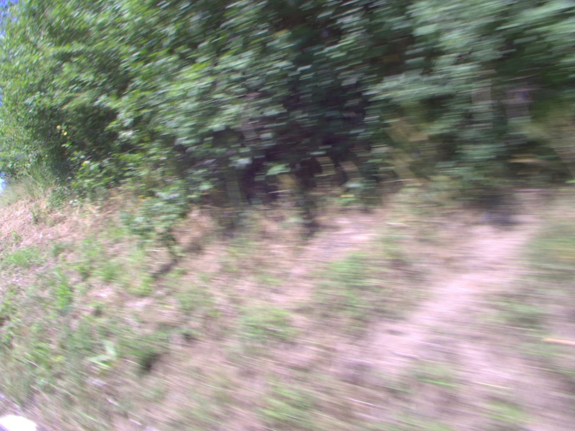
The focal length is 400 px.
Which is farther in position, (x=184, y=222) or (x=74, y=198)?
(x=74, y=198)

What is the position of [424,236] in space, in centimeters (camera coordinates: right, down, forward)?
(91, 13, 270)

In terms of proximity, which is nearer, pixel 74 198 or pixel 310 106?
pixel 310 106

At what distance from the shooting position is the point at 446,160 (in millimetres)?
3247

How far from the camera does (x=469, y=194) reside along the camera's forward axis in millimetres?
2931

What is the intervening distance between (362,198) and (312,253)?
691 millimetres

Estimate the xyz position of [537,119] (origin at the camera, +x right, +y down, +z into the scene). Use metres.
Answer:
(1.99, -0.74, 3.28)

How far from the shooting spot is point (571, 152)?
2.59 metres

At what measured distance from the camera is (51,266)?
5.02 metres

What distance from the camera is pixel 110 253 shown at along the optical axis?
453 cm

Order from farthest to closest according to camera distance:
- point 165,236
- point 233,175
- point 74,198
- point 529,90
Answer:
point 74,198 → point 233,175 → point 165,236 → point 529,90

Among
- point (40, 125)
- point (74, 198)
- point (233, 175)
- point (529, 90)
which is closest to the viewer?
point (529, 90)

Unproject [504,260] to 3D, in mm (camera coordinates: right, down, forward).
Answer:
(1259, 254, 2382)

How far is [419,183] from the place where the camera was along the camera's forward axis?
127 inches

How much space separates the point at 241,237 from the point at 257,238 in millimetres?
233

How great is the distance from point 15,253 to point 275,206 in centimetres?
523

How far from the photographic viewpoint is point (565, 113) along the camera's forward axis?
2.70m

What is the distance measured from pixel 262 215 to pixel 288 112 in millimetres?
898

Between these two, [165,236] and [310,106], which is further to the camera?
[165,236]

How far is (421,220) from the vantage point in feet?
9.04

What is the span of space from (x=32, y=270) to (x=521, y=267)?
221 inches

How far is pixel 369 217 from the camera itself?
330 centimetres

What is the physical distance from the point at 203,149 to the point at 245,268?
149cm
